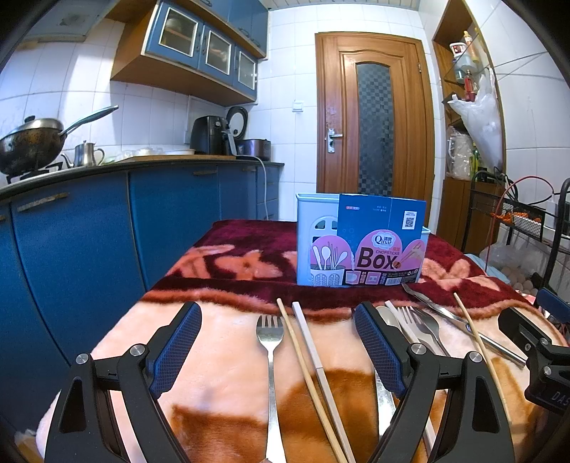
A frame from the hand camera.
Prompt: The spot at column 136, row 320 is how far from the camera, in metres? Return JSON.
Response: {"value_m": 0.190}

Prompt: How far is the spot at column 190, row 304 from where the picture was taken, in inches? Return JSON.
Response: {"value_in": 4.0}

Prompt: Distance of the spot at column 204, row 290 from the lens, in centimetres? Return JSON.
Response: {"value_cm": 25.5}

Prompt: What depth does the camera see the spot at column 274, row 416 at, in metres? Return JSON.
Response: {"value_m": 0.108}

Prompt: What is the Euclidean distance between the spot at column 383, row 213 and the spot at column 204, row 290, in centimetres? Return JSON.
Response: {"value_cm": 23.5}

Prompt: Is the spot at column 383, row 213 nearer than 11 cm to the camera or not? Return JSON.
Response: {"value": false}

